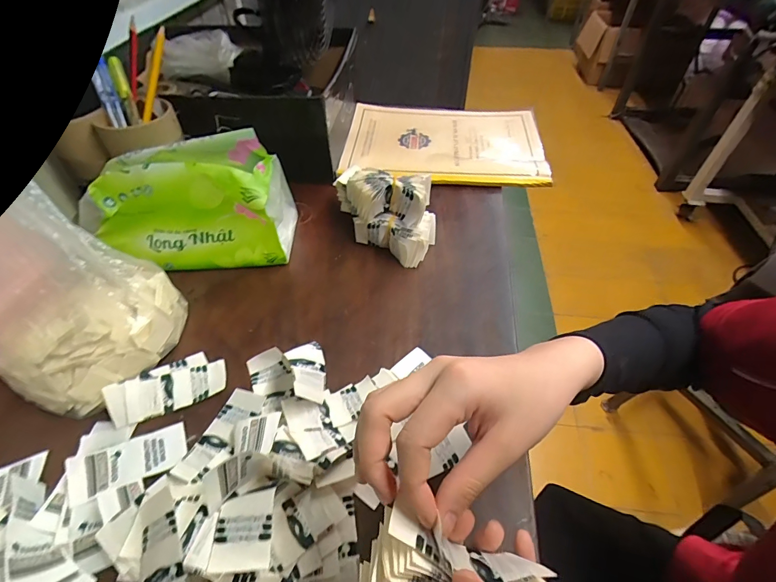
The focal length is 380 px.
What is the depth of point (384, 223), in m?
0.40
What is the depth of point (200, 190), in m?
0.37
